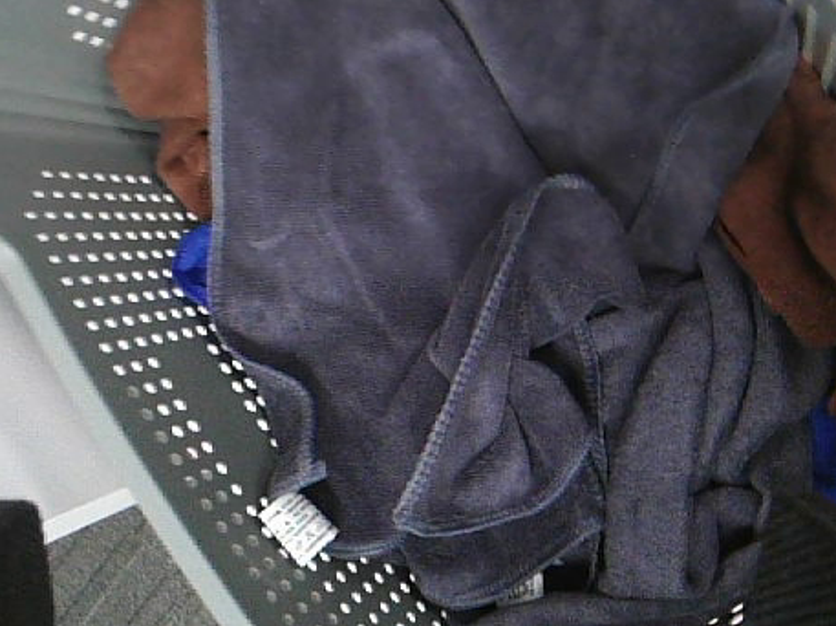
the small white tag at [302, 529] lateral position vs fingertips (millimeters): left 35
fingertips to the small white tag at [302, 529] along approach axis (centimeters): 19.0
